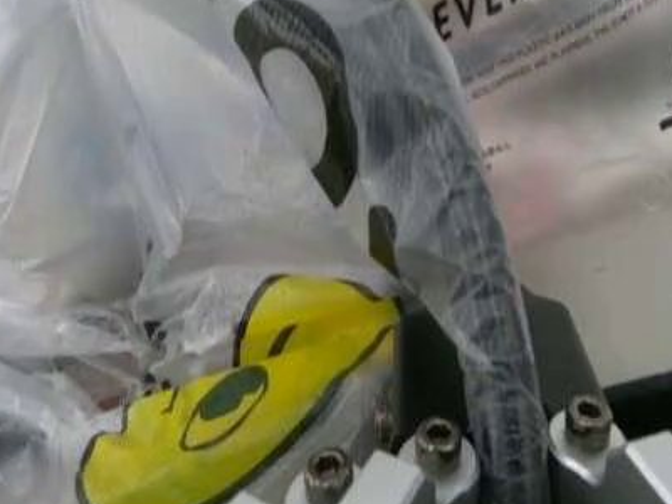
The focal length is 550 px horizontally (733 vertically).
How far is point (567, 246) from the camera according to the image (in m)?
0.271

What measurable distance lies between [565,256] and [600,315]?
79mm

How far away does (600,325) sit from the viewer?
339 mm

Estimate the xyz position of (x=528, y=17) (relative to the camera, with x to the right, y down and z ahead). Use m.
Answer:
(0.085, -0.078, 0.237)

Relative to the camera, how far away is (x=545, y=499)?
0.085m

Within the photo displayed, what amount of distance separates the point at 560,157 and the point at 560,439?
188 mm

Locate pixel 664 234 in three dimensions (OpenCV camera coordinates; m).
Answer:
(0.183, -0.008, 0.285)

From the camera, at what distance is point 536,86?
0.244 m

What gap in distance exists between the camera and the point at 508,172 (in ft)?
0.859

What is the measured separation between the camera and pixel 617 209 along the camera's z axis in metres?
0.252

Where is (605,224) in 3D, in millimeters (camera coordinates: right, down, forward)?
(134, -11, 259)

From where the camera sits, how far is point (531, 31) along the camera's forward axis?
23.8cm

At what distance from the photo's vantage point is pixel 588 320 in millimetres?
338

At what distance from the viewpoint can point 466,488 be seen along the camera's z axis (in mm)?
84
